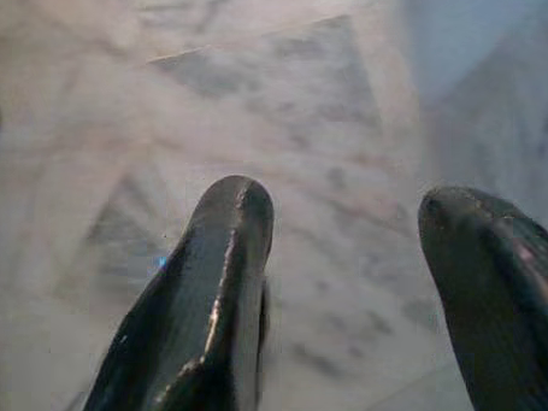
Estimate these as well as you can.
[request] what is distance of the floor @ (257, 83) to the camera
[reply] 66.6 cm
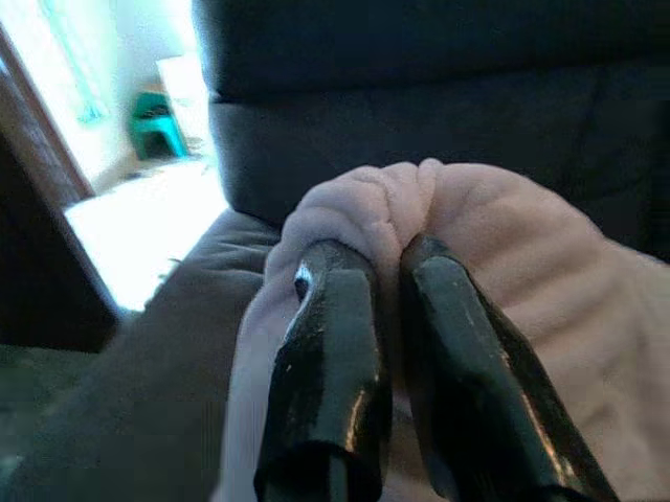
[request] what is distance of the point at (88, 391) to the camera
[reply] 40.7 cm
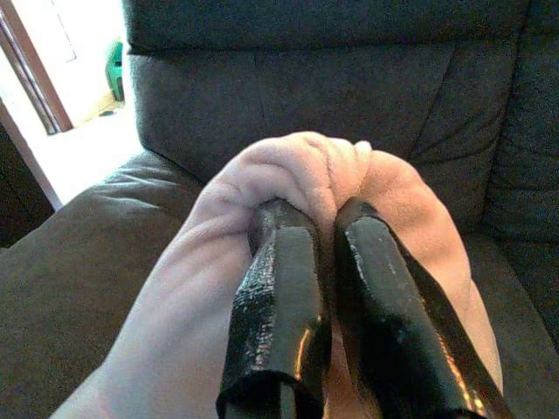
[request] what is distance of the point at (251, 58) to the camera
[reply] 57.7 cm
